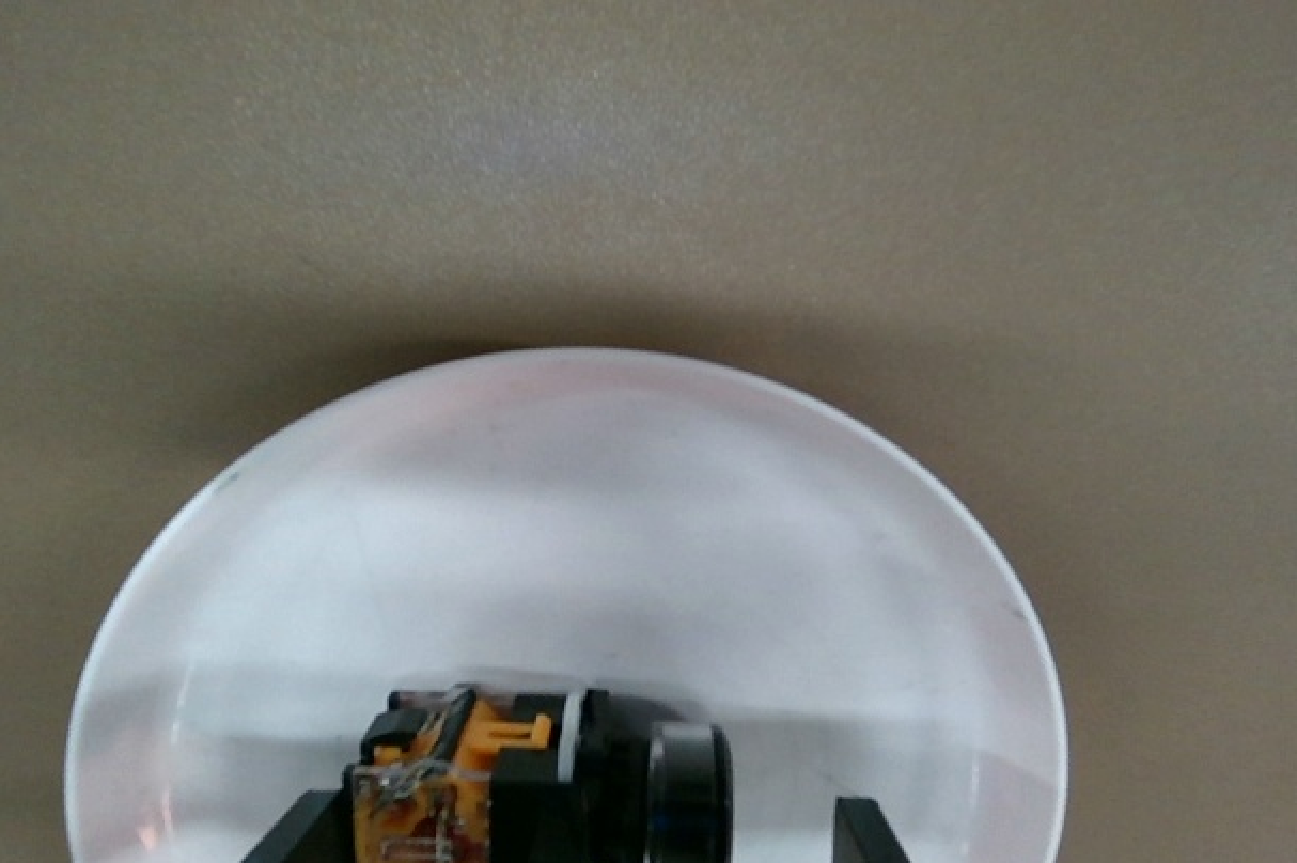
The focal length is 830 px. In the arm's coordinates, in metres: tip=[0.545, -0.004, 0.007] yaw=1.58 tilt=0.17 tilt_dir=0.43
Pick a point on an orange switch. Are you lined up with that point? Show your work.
Orange switch: pixel (530, 804)
Going straight down, the gripper lands at: (597, 817)
Gap right in the image ~ -0.011 m
Gap up in the image ~ 0.016 m
Image right, in the arm's axes = (cos(yaw), sin(yaw)) = (cos(1.58), sin(1.58)) = (-0.009, 1.000)
Image up, in the arm's axes = (-sin(yaw), cos(yaw)) = (-1.000, -0.009)
Move = gap right * image right + gap up * image up = -0.011 * (-0.009, 1.000) + 0.016 * (-1.000, -0.009) = (-0.016, -0.011) m
Target = tip + move = (0.545, -0.004) + (-0.016, -0.011) = (0.529, -0.015) m
Length of the move = sqrt((-0.016)**2 + (-0.011)**2) = 0.019 m
Lined up (within 0.02 m)? 0.019 < 0.02, so yes
